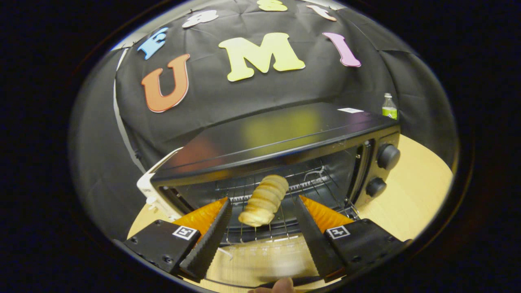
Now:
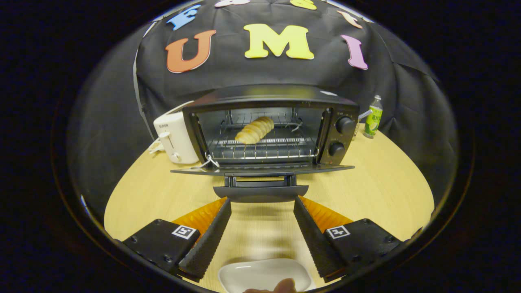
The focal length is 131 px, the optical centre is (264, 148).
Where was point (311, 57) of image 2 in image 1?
[302, 65]
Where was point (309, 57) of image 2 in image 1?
[300, 67]
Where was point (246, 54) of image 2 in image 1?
[230, 77]
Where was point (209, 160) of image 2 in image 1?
hidden
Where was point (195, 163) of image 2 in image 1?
hidden
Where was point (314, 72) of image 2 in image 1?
[310, 83]
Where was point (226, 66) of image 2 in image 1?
[210, 96]
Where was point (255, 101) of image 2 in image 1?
[248, 161]
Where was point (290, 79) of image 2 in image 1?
[287, 98]
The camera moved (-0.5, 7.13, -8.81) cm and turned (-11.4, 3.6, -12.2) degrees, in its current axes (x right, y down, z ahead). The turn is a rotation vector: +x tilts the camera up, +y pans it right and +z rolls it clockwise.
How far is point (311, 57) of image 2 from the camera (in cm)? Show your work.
In image 1: (302, 65)
Lens distortion: too large to triangulate
Depth ≈ 46.1 cm
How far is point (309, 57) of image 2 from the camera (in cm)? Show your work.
In image 1: (300, 67)
Lens distortion: too large to triangulate
Depth ≈ 46.4 cm
